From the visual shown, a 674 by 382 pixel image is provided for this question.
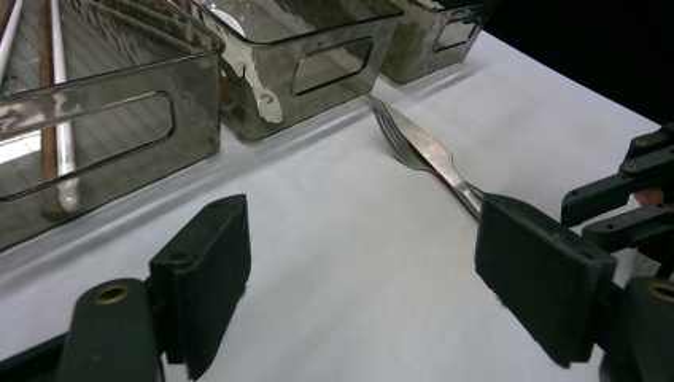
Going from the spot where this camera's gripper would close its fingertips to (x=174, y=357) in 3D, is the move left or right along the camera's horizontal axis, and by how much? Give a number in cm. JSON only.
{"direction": "left", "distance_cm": 4.3}

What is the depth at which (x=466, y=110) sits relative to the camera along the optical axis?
0.356 meters

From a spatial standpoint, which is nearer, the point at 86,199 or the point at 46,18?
the point at 86,199

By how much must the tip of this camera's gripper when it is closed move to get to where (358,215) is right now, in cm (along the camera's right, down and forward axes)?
(0.5, 0.8, 11.6)

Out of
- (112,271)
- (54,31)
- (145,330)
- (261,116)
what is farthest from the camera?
(54,31)

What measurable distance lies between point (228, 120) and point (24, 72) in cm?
14.1

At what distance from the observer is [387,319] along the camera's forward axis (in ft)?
0.612

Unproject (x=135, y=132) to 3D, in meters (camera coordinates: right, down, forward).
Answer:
(-0.131, -0.038, 0.224)

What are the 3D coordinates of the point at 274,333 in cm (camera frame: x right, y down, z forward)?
(-3.0, 6.9, 16.7)

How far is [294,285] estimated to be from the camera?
0.611 ft

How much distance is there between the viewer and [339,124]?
0.939ft

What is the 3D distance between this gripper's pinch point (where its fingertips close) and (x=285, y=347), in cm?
9.1

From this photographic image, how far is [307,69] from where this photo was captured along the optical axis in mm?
314

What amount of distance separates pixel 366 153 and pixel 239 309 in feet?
0.500

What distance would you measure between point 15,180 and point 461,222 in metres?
0.269

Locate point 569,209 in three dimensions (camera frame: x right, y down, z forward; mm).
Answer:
(138, 11, 203)

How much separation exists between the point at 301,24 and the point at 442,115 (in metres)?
0.181

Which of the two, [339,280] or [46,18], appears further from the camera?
[46,18]

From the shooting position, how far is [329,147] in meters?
0.266

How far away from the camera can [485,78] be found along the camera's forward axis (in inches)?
16.37

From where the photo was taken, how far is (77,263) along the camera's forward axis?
16.6 cm

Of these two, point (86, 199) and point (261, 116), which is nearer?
point (86, 199)

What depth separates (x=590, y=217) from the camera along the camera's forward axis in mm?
209

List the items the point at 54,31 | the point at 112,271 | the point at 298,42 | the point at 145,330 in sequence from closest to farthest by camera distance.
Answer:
1. the point at 145,330
2. the point at 112,271
3. the point at 298,42
4. the point at 54,31

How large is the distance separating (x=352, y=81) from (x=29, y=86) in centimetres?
22.7

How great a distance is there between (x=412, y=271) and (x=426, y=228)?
0.038 meters

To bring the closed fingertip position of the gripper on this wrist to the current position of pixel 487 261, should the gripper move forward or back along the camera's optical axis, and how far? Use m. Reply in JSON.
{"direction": "back", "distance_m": 0.018}
